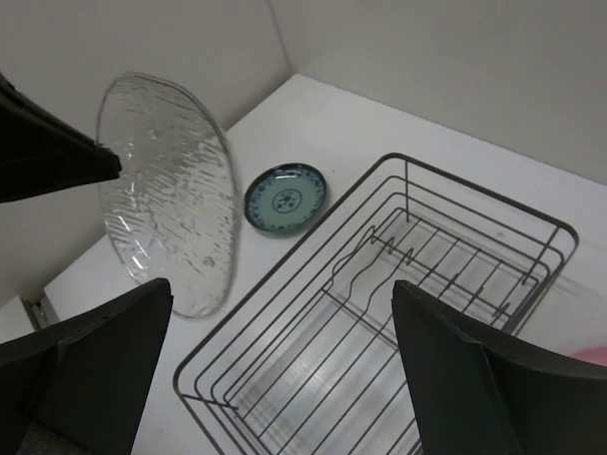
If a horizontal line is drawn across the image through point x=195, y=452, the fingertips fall above it.
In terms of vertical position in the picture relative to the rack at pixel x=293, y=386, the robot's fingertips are further up.
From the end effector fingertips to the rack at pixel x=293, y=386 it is 39.2 cm.
